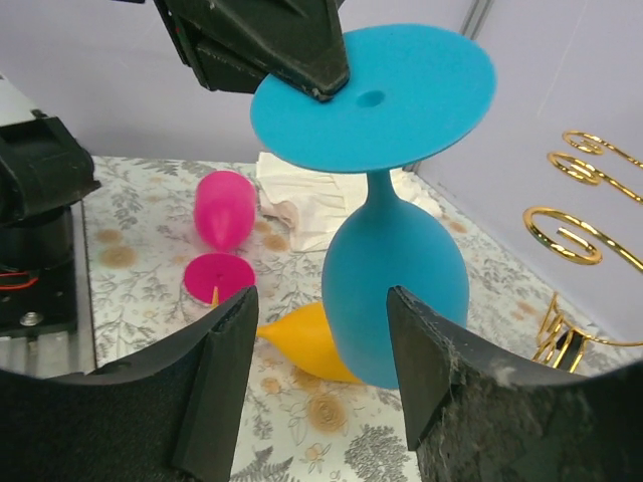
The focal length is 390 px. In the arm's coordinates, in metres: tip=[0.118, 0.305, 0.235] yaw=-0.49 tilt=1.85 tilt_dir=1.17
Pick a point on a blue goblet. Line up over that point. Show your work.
Blue goblet: pixel (418, 90)
Spot straight below the gripper: (323, 294)
Offset right in the image ≈ 0.007 m
Offset up in the image ≈ 0.007 m
Image right, in the arm's axes = (cos(yaw), sin(yaw)) = (cos(-0.49), sin(-0.49)) = (0.882, -0.471)
Image up, in the arm's axes = (-sin(yaw), cos(yaw)) = (0.471, 0.882)
Move = offset right × image right + offset up × image up = 0.007 × (0.882, -0.471) + 0.007 × (0.471, 0.882) = (0.009, 0.003) m
Target = tip + move = (0.118, 0.305) + (0.009, 0.003) = (0.127, 0.308) m
Distance to move = √(0.009² + 0.003²) = 0.009 m
Lined up before moving (within 0.02 m)? 0.009 < 0.02, so yes
